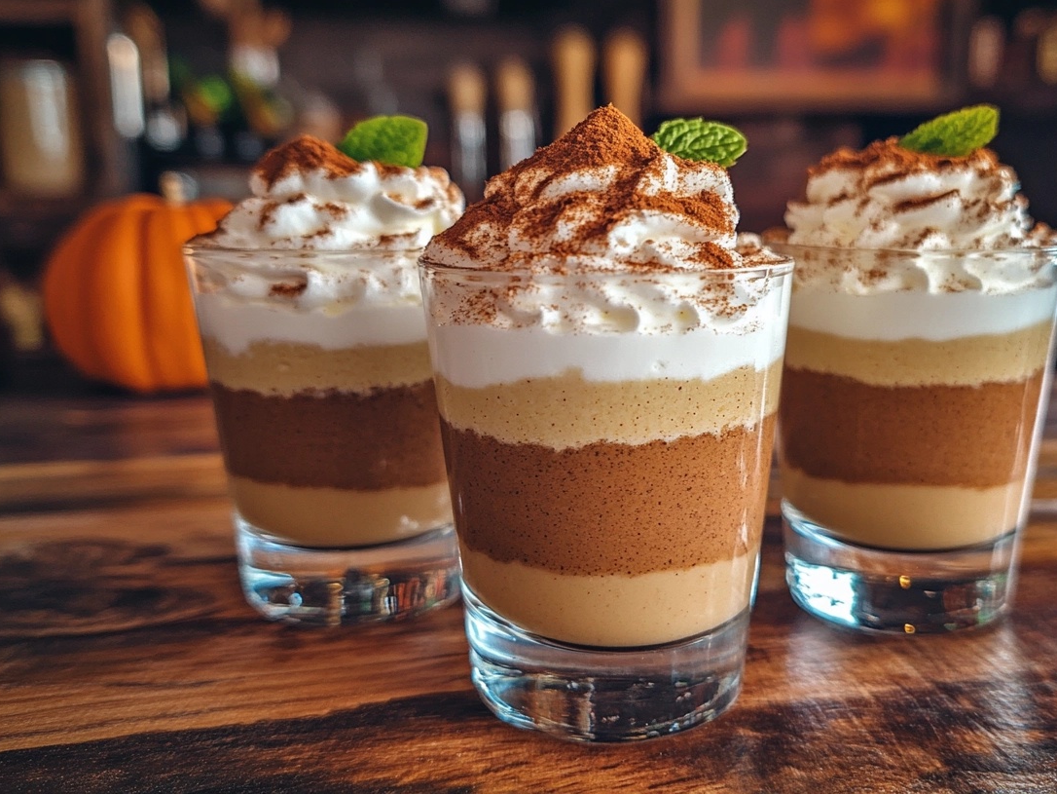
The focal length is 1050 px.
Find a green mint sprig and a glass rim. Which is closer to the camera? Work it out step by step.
Green mint sprig: at (701, 139), depth ≈ 25.8 cm
Glass rim: at (703, 273), depth ≈ 20.8 cm
Compare the depths: 20.8 < 25.8
Answer: glass rim
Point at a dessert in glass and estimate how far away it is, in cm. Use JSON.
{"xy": [607, 431], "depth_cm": 21.5}
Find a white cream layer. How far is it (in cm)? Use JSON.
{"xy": [597, 353], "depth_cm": 21.0}
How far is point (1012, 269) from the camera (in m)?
0.26
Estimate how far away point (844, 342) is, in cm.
27.0
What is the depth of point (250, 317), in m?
0.27
